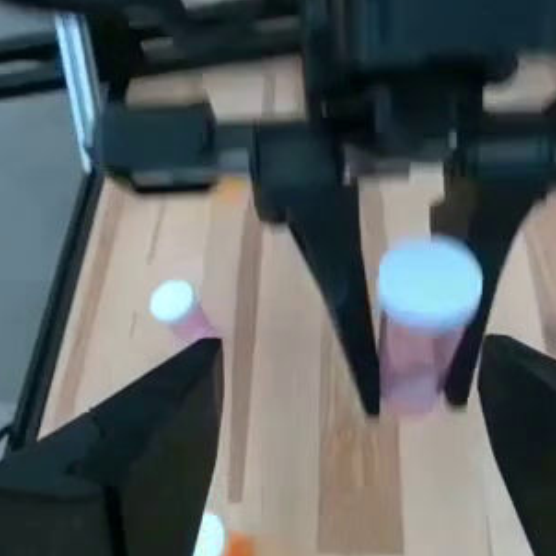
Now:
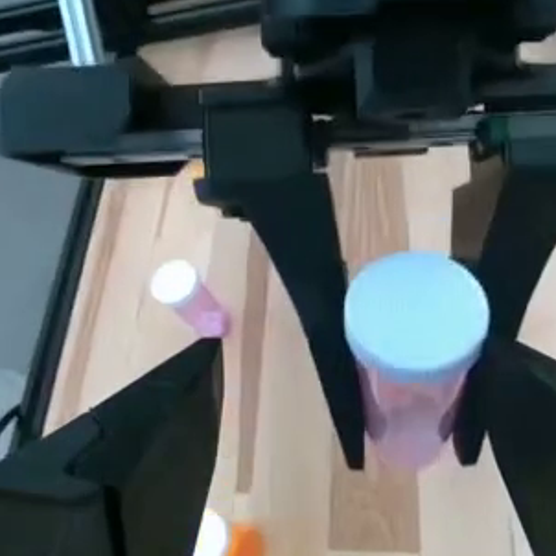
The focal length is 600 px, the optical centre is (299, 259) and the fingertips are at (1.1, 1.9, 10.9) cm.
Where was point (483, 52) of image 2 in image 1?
[463, 98]
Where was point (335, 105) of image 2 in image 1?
[349, 136]
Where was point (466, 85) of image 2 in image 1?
[455, 121]
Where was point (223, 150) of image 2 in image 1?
[270, 168]
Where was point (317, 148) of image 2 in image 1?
[341, 167]
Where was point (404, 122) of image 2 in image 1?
[410, 148]
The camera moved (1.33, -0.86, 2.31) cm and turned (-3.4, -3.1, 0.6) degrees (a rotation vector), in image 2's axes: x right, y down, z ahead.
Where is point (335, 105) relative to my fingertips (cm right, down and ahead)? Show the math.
In image 1: (349, 136)
Lens distortion: small
Corrected for the turn = (349, 136) rotated by (3.4, 3.1, -0.6) degrees = (381, 97)
Disparity in x = 381 − 335 = 46 px
Pixels from centre = 381 − 299 = 82 px
Depth = (focal length × move right − pixels from centre × move ahead) / disparity = (600 × 1.33 − 82 × 2.31) / 46 = (798 − 189.42) / 46 = 608.58 / 46 = 13.2 cm
Right of the camera = (x − centre x) × depth / focal length = (335 − 299) × 13.2 / 600 = 0.8 cm
Down from the camera = (y − centre y) × depth / focal length = (105 − 259) × 13.2 / 600 = -3.4 cm
From the fingertips = (right, down, depth) − fingertips = (0.8, -3.4, 13.2) − (1.1, 1.9, 10.9) = (-0.3, -5.3, 2.3) cm
Between the fingers? no
